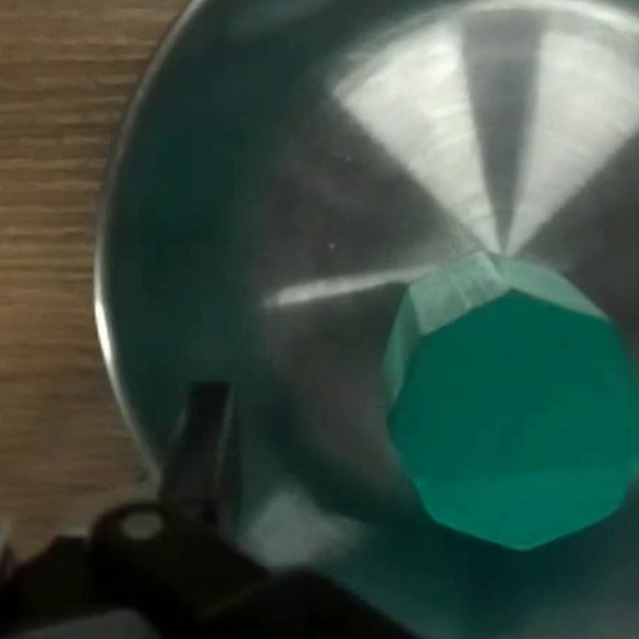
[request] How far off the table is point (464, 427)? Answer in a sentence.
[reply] It's 51 mm up.
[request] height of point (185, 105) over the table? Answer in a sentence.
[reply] It's 21 mm up.
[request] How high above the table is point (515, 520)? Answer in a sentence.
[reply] It's 51 mm up.
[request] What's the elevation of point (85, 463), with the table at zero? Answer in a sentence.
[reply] Its height is 0 mm.
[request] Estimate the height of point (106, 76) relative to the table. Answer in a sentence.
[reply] Its height is 0 mm.
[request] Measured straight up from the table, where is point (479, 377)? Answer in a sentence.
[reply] Its height is 51 mm.
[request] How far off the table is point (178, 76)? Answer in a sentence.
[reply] It's 24 mm up.
